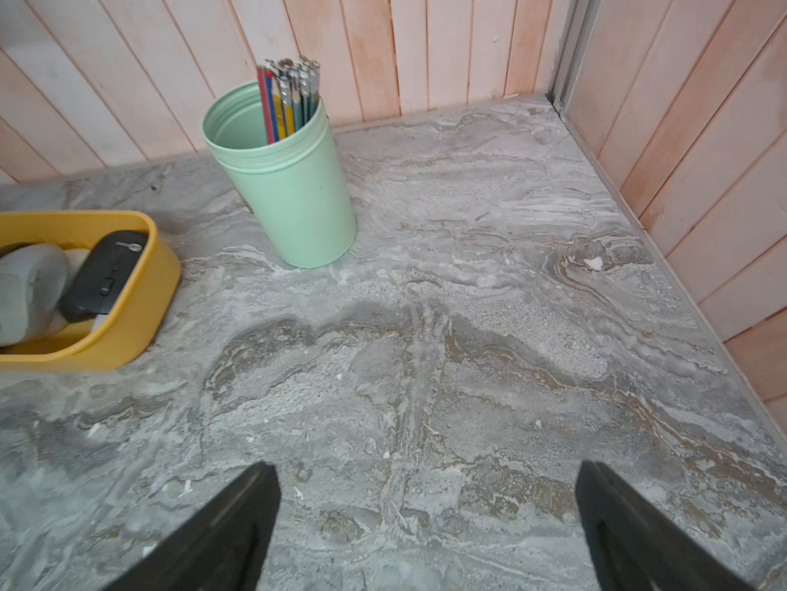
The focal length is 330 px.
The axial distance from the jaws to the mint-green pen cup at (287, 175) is 0.256m.
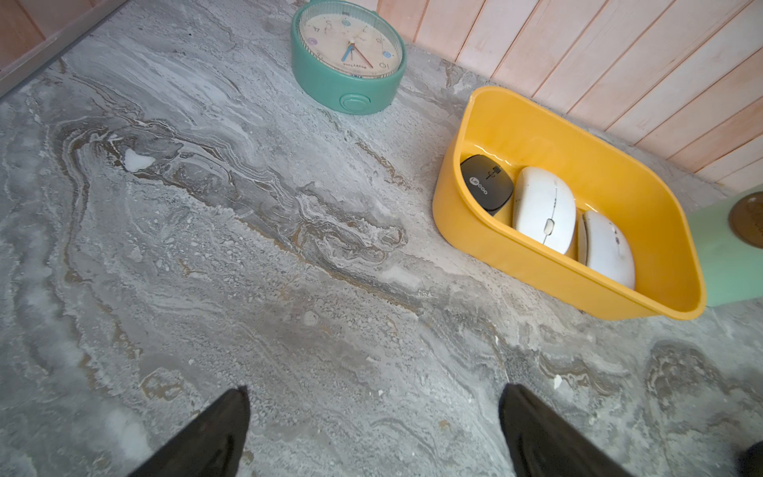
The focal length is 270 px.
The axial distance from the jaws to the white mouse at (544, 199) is 0.187m.
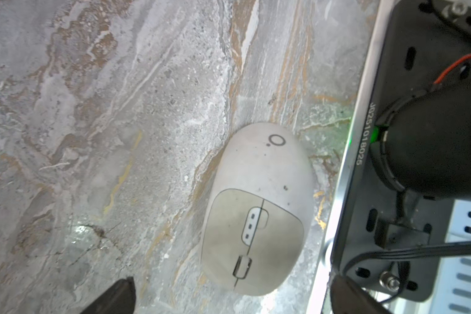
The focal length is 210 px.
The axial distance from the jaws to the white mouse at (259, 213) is 0.028m.
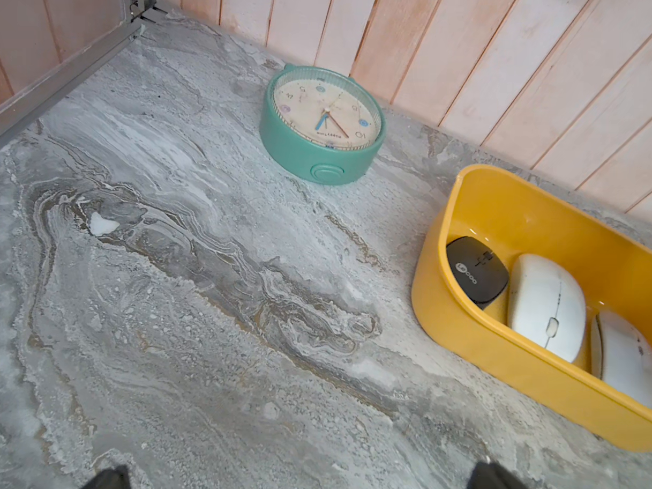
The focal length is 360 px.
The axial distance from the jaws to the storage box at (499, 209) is 0.263m.
